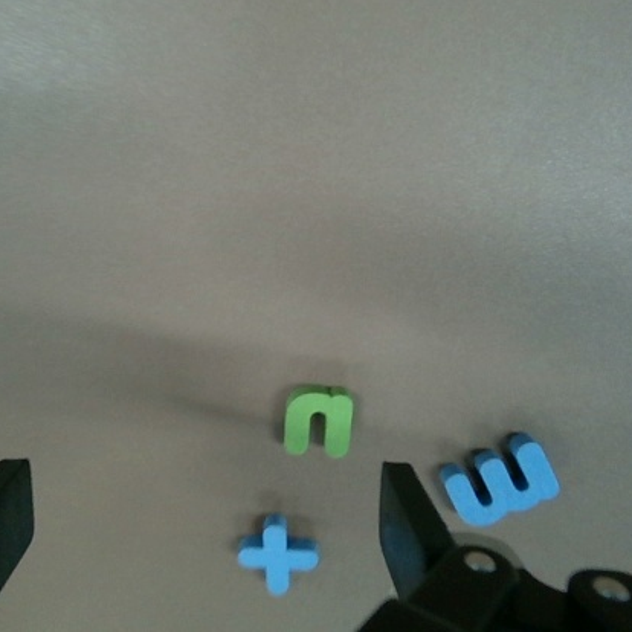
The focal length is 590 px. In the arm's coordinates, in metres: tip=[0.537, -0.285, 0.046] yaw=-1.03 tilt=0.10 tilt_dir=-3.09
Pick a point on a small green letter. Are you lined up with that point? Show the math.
Small green letter: at (310, 399)
Where the gripper would land: (222, 413)
Error right in the image: about 0.032 m
Error up in the image: about 0.009 m
Image right, in the arm's axes = (cos(yaw), sin(yaw)) = (cos(-1.03), sin(-1.03)) = (0.515, -0.857)
Image up, in the arm's axes = (-sin(yaw), cos(yaw)) = (0.857, 0.515)
Move = error right * image right + error up * image up = 0.032 * (0.515, -0.857) + 0.009 * (0.857, 0.515) = (0.024, -0.023) m
Goal = tip + move = (0.537, -0.285) + (0.024, -0.023) = (0.561, -0.308) m
Length of the move = sqrt(0.024^2 + (-0.023)^2) = 0.033 m
Lined up (within 0.02 m)? 0.033 >= 0.02, so no
